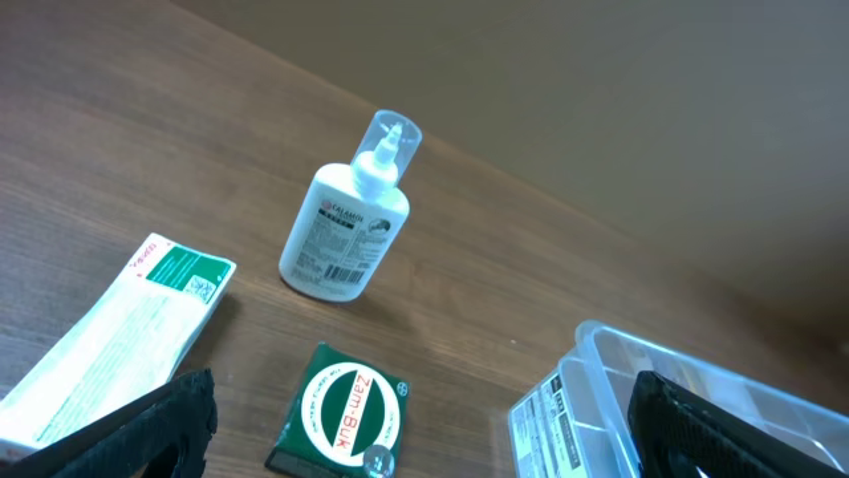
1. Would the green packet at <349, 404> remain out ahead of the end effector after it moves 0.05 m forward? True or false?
true
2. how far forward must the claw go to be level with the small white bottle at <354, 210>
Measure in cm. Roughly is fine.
17 cm
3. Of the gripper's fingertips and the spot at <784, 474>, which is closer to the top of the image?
the gripper's fingertips
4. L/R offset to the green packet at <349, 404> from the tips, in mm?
left by 42 mm
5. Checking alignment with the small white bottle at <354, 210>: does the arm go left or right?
left
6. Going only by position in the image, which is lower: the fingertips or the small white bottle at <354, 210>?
the fingertips
